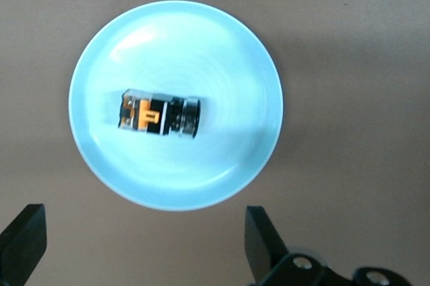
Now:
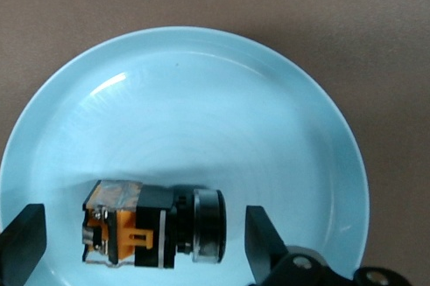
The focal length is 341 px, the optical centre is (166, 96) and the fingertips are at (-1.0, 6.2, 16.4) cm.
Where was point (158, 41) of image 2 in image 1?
[173, 9]
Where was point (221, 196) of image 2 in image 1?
[199, 102]
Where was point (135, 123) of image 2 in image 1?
[154, 57]
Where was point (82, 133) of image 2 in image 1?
[122, 60]
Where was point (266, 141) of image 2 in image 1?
[230, 74]
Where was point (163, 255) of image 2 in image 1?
[163, 128]
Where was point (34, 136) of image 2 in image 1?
[94, 58]
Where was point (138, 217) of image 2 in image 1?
[152, 105]
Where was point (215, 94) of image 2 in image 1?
[203, 43]
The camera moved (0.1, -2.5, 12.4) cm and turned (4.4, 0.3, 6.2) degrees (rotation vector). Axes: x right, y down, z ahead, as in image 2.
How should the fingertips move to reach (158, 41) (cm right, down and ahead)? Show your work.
Same point in image 1: (173, 9)
Lens distortion: small
With the camera's turn undone = (173, 9) rotated by (-4.4, -0.3, -6.2) degrees = (163, 36)
Parallax in x = 163 - 158 = 5 px, too small to triangulate
Depth ≈ 16.6 cm
Right of the camera = (x - centre x) × depth / focal length = (158 - 166) × 16.6 / 341 = -0.4 cm
Down from the camera = (y - centre y) × depth / focal length = (41 - 96) × 16.6 / 341 = -2.7 cm
From the fingertips = (right, down, depth) - fingertips = (-0.4, -2.7, 16.6) - (-1.0, 6.2, 16.4) = (0.6, -8.9, 0.2) cm
Between the fingers? no
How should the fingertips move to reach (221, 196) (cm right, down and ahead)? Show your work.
Same point in image 1: (199, 102)
Lens distortion: small
With the camera's turn undone = (199, 102) rotated by (-4.4, -0.3, -6.2) degrees = (199, 125)
Parallax in y = 125 - 196 = -71 px
Pixels from centre = 125 - 96 = 29 px
Depth = (focal length × move down - pixels from centre × move ahead) / parallax = (341 × (-2.5) - 29 × 12.4) / (-71) = (-852.5 - 359.6) / (-71) = -1212.1 / (-71) = 17.1 cm
Right of the camera = (x - centre x) × depth / focal length = (221 - 166) × 17.1 / 341 = 2.8 cm
Down from the camera = (y - centre y) × depth / focal length = (196 - 96) × 17.1 / 341 = 5.0 cm
From the fingertips = (right, down, depth) - fingertips = (2.8, 5.0, 17.1) - (-1.0, 6.2, 16.4) = (3.8, -1.2, 0.7) cm
Between the fingers? maybe
